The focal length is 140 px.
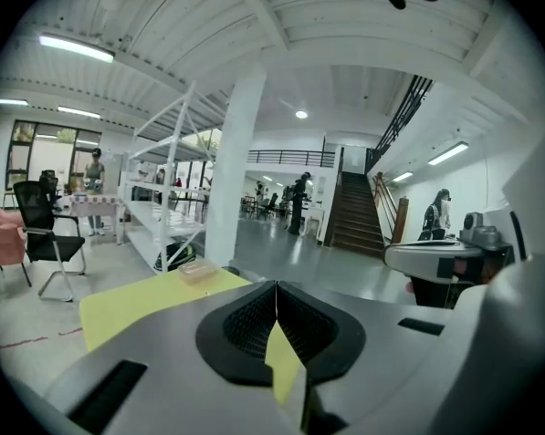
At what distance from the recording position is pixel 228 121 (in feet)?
3.917

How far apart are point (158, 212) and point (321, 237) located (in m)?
2.947

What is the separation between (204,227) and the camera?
1387mm

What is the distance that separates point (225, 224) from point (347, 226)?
9.301ft

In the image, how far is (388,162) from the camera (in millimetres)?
2848

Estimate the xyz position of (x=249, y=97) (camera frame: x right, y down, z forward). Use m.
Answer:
(-0.249, -1.283, 1.172)

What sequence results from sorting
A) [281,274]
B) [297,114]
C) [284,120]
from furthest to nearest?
[284,120], [297,114], [281,274]

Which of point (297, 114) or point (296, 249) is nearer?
point (296, 249)

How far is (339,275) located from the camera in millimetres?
1680

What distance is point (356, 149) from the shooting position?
559.8 centimetres

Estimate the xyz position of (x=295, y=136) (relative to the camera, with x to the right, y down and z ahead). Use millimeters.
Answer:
(1136, -4077, 6233)

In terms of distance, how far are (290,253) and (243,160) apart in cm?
158.0

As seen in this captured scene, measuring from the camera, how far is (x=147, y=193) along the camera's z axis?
3999mm

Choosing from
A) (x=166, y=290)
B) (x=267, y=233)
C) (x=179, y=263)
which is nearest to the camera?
(x=166, y=290)

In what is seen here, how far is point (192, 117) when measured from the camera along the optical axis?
49.52 inches

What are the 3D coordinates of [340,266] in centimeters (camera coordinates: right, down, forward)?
(103.6, 76.7, 194.1)

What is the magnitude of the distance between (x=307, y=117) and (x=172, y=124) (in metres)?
6.274

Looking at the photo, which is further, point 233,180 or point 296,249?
point 296,249

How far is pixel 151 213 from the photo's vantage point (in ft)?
5.115

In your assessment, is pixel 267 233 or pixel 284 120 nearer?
pixel 267 233

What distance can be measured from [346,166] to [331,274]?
232.73 inches

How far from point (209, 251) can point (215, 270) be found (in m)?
0.850

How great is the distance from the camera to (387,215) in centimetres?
278.1
